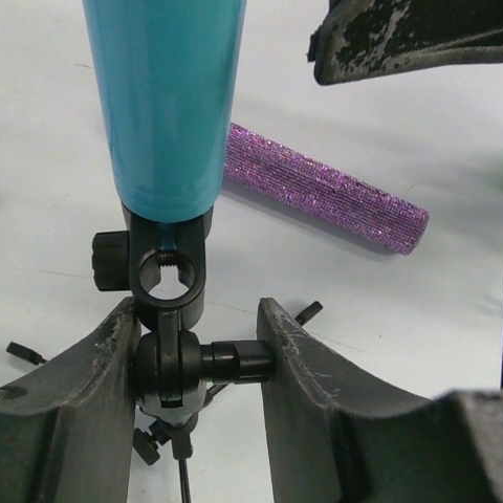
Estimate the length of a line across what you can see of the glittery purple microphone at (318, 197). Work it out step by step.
Real size ≈ 3.7 cm
Endpoints: (311, 214), (332, 169)
Size in the image = √((332 − 311)² + (214 − 169)²) = 50 px
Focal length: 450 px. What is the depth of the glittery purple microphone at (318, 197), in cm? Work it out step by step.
Distance from the camera = focal length × real size ÷ size in the image = 450 × 3.7 ÷ 50 = 33.3 cm
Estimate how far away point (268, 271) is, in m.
0.339
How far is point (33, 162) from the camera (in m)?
0.379
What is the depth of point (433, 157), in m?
0.379
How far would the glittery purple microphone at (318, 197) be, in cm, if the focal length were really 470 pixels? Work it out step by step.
Distance from the camera = focal length × real size ÷ size in the image = 470 × 3.7 ÷ 50 = 34.8 cm
